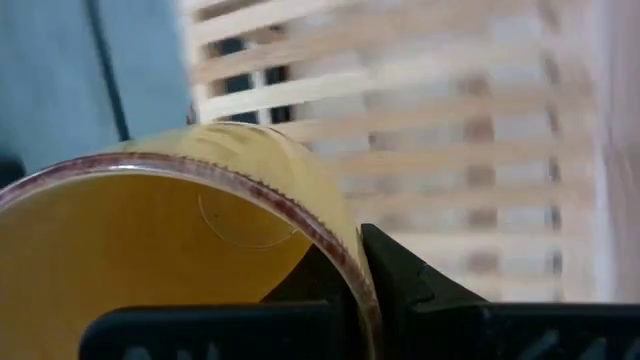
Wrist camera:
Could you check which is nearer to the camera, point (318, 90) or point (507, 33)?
Looks like point (507, 33).

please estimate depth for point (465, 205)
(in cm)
Roughly 18.9 centimetres from the viewpoint.

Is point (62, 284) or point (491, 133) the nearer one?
Point (62, 284) is nearer the lens.

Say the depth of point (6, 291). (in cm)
Its depth is about 9.1 centimetres.

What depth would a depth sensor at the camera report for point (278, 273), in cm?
Maybe 13.8 centimetres.

